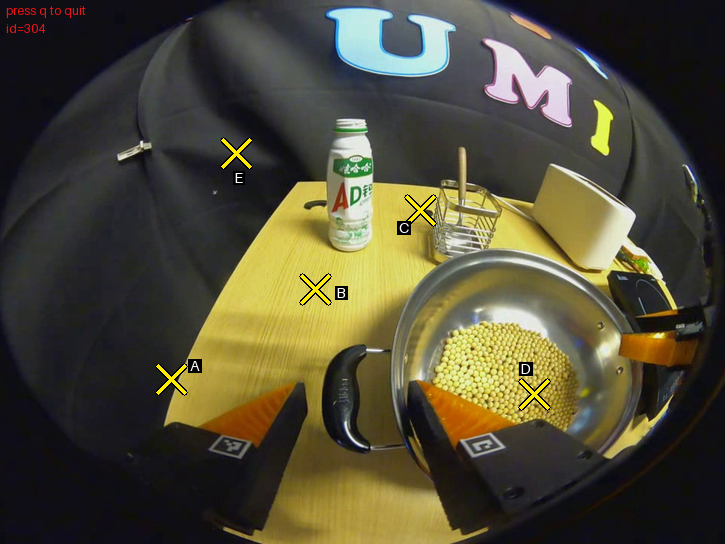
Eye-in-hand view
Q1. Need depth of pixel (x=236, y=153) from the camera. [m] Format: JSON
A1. {"answer_m": 0.484}

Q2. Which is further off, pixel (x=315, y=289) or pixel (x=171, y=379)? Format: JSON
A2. {"answer": "pixel (x=171, y=379)"}

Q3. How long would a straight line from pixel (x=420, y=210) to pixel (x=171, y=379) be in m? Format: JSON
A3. {"answer_m": 0.826}

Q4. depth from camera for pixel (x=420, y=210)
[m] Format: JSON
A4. {"answer_m": 0.468}

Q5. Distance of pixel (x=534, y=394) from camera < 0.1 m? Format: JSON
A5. {"answer": false}

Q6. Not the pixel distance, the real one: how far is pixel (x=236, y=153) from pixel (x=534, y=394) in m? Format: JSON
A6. {"answer_m": 0.754}

